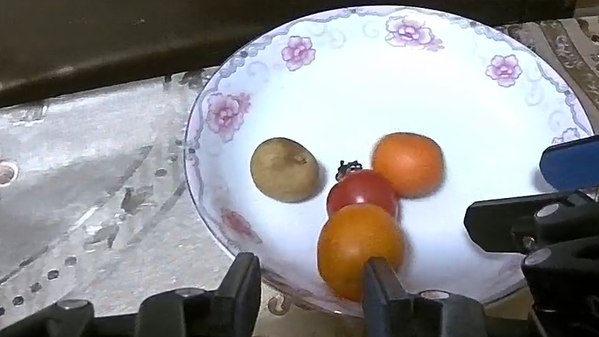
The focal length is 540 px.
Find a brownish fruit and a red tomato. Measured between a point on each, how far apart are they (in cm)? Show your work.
Brownish fruit: pixel (284, 170), depth ≈ 21.9 cm
Red tomato: pixel (362, 193), depth ≈ 20.2 cm
Gap across the image ≈ 3.1 cm
Depth gap = 21.9 − 20.2 = 1.7 cm
Total distance = √(gap across the image² + depth gap²) = √(3.1² + 1.7²) = 3.5 cm
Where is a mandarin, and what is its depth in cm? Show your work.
Position in the image: (407, 164)
Edges: (371, 165), (446, 165)
Span in pixels = 446 − 371 = 75 px
Real span ≈ 3.2 cm
Distance from the camera = focal length × real span ÷ span in pixels = 540 × 3.2 ÷ 75 = 23.0 cm
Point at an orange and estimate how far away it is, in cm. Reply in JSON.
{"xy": [351, 245], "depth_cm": 17.5}
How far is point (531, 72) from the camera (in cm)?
25.1
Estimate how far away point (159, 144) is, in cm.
26.4
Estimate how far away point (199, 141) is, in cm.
22.7
